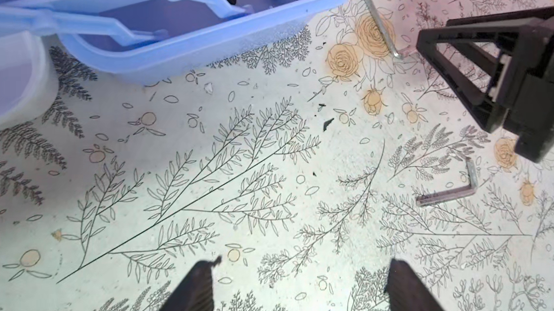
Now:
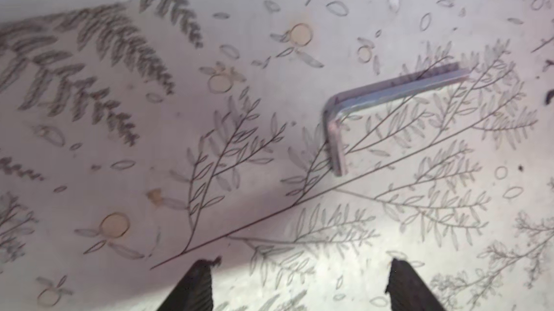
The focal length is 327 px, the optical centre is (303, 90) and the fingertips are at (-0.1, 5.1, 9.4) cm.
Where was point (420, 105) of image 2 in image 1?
[236, 146]
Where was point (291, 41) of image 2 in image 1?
[142, 123]
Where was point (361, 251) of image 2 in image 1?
[206, 247]
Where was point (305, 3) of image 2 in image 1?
[149, 100]
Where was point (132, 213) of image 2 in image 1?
[42, 248]
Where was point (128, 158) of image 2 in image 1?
[38, 213]
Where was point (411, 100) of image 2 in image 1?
[228, 144]
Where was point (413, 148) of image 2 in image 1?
[235, 174]
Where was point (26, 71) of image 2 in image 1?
out of view
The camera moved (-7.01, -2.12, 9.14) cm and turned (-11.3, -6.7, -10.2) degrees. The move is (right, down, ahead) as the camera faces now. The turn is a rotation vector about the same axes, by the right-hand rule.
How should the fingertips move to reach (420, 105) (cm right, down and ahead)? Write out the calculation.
Match in image 1: (236, 146)
Lens distortion: small
Corrected for the turn = (236, 146) rotated by (11.3, 6.7, 10.2) degrees = (273, 72)
Disparity in x = 273 - 420 = -147 px
Pixels from centre = 273 - 303 = -30 px
Depth = (focal length * move right - pixels from centre * move ahead) / disparity = (327 * (-7.01) - (-30) * 9.14) / (-147) = (-2292.27 - (-274.2)) / (-147) = -2018.07 / (-147) = 13.7 cm
Right of the camera = (x - centre x) * depth / focal length = (420 - 303) * 13.7 / 327 = 4.9 cm
Down from the camera = (y - centre y) * depth / focal length = (105 - 90) * 13.7 / 327 = 0.6 cm
From the fingertips = (right, down, depth) - fingertips = (4.9, 0.6, 13.7) - (-0.1, 5.1, 9.4) = (5.0, -4.5, 4.3) cm
Between the fingers? no
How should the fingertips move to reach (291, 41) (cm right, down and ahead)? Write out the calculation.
Match in image 1: (142, 123)
Lens distortion: small
Corrected for the turn = (142, 123) rotated by (11.3, 6.7, 10.2) degrees = (189, 34)
Disparity in x = 189 - 291 = -102 px
Pixels from centre = 189 - 303 = -114 px
Depth = (focal length * move right - pixels from centre * move ahead) / disparity = (327 * (-7.01) - (-114) * 9.14) / (-102) = (-2292.27 - (-1041.96)) / (-102) = -1250.31 / (-102) = 12.3 cm
Right of the camera ~ -0.5 cm
Down from the camera ~ -1.7 cm
From the fingertips = (right, down, depth) - fingertips = (-0.5, -1.7, 12.3) - (-0.1, 5.1, 9.4) = (-0.4, -6.8, 2.9) cm
Between the fingers? no
